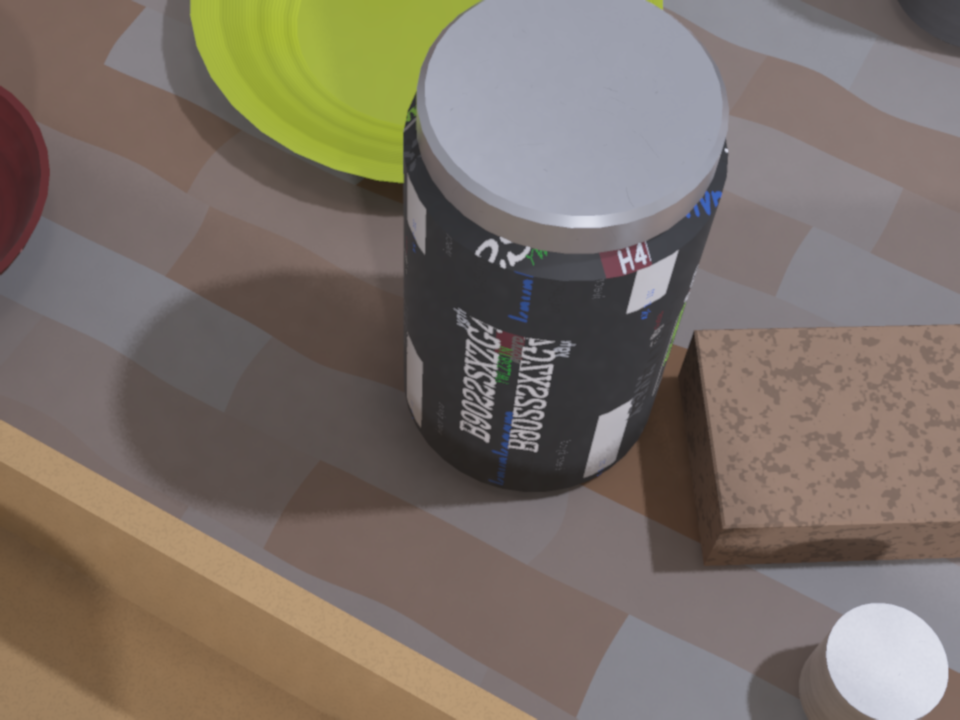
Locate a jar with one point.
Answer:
(553, 230)

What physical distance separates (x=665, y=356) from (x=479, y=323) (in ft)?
0.24

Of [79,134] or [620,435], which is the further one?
[79,134]

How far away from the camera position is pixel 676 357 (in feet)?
1.63

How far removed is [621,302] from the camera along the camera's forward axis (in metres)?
0.36

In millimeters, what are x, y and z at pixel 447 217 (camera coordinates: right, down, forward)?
(-8, -36, 356)

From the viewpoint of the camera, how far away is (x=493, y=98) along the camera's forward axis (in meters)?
0.35

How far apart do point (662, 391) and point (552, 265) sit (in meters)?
0.15

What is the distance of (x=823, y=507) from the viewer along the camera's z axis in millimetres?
435

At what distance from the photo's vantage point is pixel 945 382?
458mm

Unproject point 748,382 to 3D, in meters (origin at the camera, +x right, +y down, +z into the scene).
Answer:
(0.086, 0.007, 0.455)

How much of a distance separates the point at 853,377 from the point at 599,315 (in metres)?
0.13

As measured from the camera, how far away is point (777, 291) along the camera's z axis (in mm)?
512

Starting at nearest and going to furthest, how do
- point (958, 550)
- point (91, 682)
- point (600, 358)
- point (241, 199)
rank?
point (600, 358) < point (91, 682) < point (958, 550) < point (241, 199)

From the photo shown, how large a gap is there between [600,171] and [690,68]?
0.04 metres

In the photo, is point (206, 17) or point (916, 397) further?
point (206, 17)

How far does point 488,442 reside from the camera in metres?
0.44

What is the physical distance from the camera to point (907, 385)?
0.46 m
